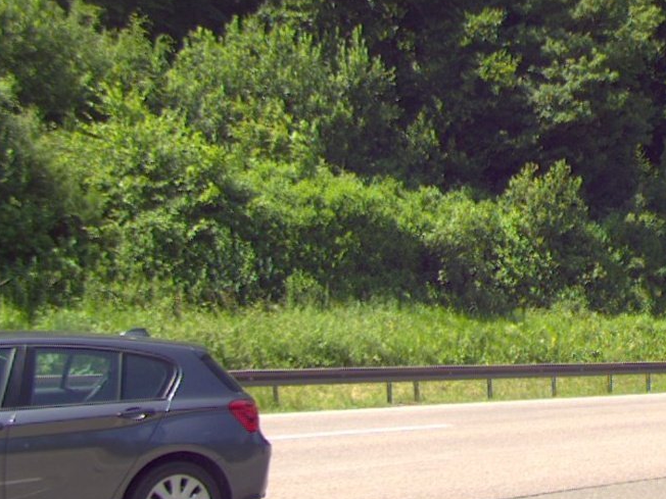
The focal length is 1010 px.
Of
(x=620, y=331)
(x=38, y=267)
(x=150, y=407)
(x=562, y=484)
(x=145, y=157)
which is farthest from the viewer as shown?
(x=620, y=331)

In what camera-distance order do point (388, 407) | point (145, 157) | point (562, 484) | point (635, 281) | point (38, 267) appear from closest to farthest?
point (562, 484), point (388, 407), point (38, 267), point (145, 157), point (635, 281)

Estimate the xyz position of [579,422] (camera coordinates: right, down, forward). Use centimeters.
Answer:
(387, 262, 1546)

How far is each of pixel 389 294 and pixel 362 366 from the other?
7254mm

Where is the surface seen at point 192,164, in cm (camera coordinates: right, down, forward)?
(-336, -199, 2628)

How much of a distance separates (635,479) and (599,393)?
46.6 ft

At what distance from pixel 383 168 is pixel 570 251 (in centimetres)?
656

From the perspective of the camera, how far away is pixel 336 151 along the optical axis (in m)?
32.1

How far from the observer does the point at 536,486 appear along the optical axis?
911cm

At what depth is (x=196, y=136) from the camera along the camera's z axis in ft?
102

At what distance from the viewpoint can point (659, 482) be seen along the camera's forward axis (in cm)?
933

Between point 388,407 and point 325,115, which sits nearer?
point 388,407

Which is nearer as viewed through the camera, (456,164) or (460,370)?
(460,370)

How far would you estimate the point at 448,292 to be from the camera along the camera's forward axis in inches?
1119

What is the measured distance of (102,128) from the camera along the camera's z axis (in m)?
26.6

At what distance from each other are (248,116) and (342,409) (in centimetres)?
1452

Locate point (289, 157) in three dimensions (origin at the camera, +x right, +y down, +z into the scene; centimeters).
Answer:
(-115, -252, 3014)

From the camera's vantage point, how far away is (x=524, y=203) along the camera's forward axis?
3160 cm

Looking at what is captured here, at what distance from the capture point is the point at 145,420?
22.1 feet

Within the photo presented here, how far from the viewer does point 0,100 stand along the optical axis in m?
26.2

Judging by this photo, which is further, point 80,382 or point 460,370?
point 460,370

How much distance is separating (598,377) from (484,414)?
11.1 meters

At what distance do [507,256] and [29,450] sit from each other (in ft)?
81.5
